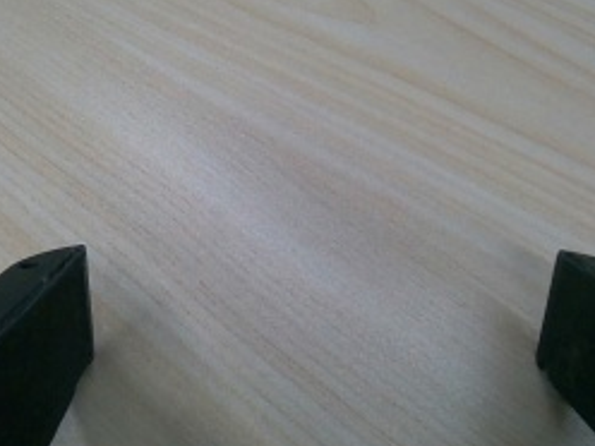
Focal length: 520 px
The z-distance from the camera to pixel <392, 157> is 12.5 centimeters.
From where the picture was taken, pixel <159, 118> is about 12.8 centimeters away.
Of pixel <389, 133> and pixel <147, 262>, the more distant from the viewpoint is pixel <389, 133>.
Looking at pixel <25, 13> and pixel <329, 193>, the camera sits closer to pixel <329, 193>.
